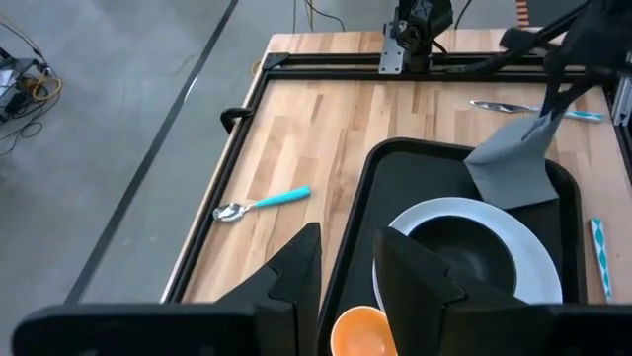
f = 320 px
From the fingertips, the distance to the cup at pixel (360, 337) comes to 369 millimeters.
